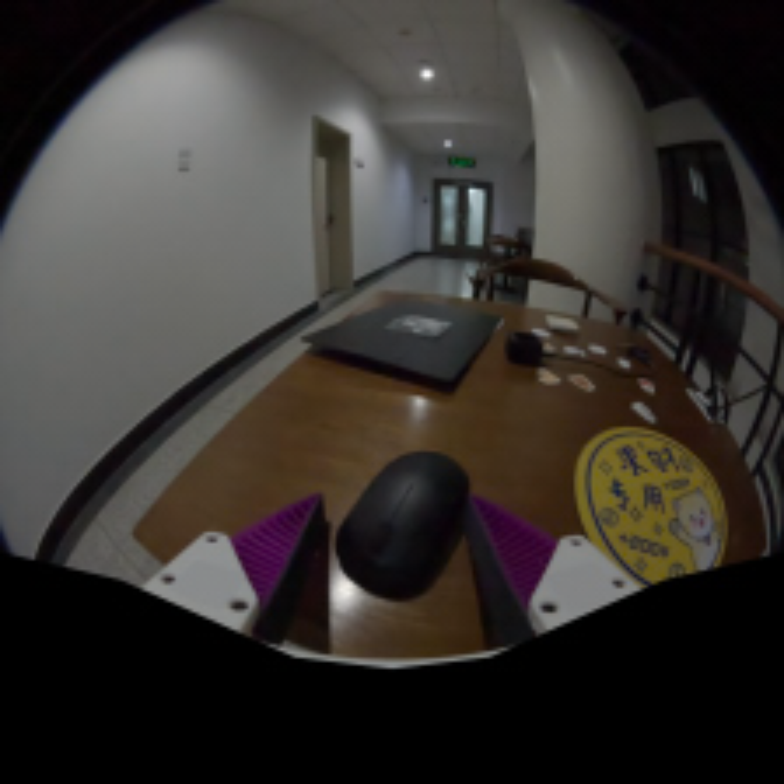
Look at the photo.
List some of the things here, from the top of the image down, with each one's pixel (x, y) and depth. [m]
wooden chair: [526, 267], 1.200 m
black laptop: [425, 341], 0.435 m

